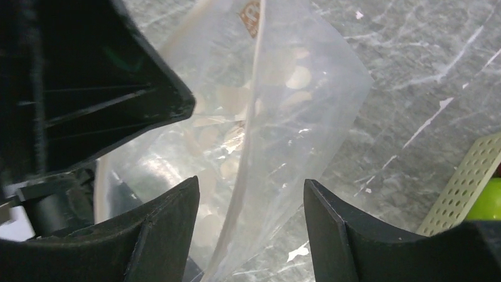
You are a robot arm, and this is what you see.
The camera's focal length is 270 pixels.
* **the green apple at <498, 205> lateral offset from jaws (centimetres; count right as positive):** 26.9
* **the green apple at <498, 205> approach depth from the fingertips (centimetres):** 6.5
